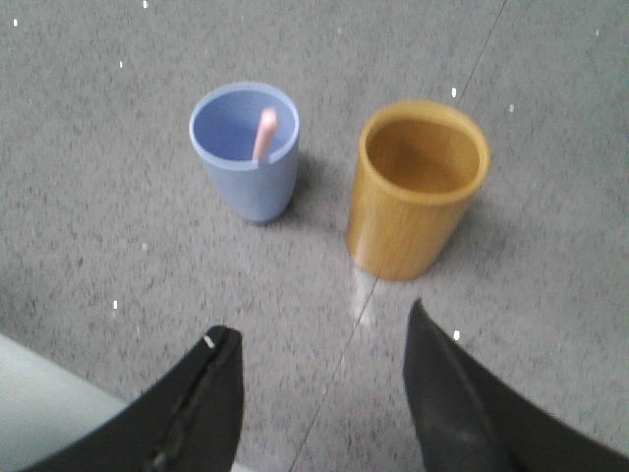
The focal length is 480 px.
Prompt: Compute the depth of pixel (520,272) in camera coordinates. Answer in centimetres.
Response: 40.4 centimetres.

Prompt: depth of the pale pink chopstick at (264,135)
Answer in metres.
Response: 0.251 metres or so.

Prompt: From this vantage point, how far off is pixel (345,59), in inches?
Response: It's about 20.7 inches away.

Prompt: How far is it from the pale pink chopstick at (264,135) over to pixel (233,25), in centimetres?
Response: roughly 35.6 centimetres

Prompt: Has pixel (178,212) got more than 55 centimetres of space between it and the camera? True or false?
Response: false

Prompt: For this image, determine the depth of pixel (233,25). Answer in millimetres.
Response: Pixel (233,25) sits about 551 millimetres away.

